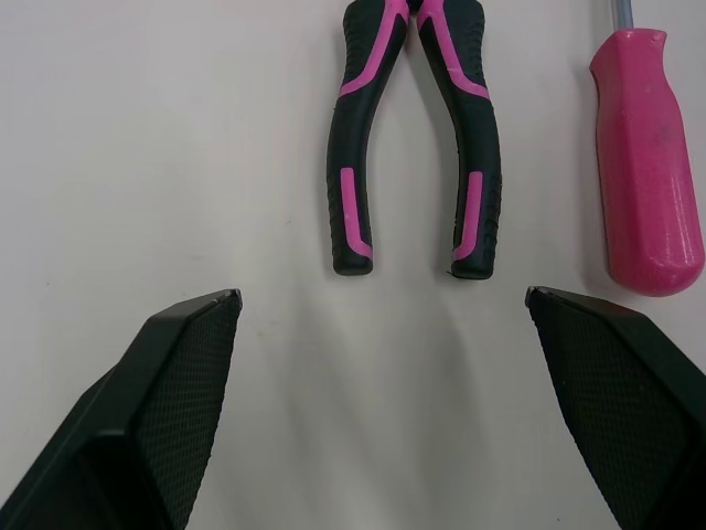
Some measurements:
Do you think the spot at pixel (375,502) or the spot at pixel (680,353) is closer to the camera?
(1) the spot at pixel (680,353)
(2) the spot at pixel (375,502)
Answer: 1
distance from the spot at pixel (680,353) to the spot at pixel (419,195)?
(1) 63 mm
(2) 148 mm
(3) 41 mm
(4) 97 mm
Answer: 4
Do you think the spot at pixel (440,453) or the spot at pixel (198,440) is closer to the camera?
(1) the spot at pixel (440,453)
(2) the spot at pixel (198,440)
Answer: 2
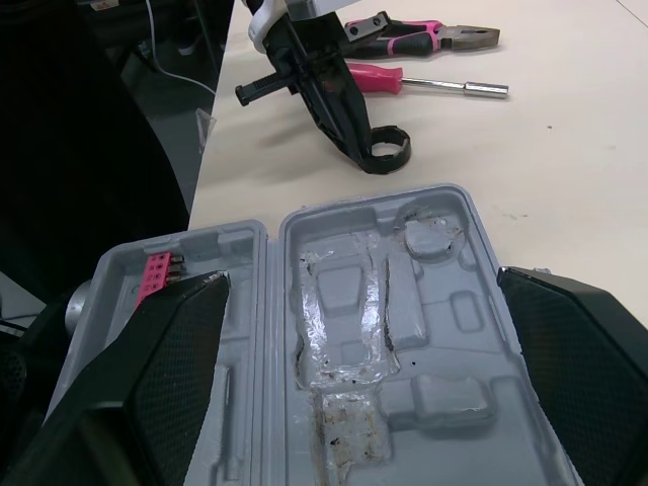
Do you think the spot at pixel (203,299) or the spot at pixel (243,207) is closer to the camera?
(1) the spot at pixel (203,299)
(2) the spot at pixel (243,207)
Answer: 1
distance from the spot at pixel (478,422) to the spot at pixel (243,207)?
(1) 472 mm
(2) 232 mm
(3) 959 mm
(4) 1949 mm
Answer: 2
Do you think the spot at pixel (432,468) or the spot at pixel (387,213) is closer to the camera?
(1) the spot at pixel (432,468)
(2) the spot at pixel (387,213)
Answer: 1
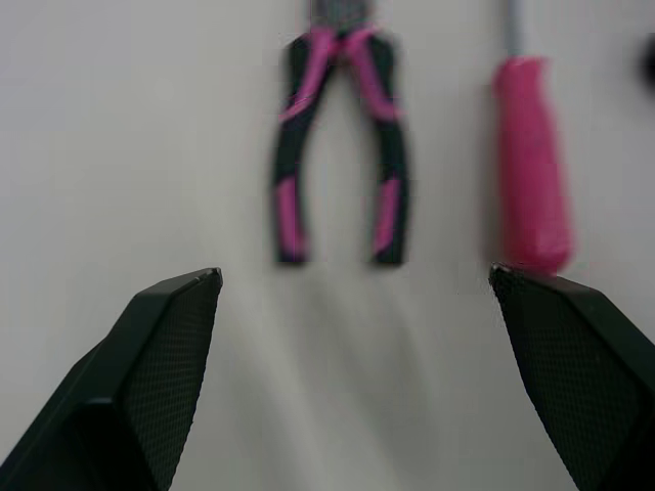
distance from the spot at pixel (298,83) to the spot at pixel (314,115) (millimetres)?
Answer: 16 mm
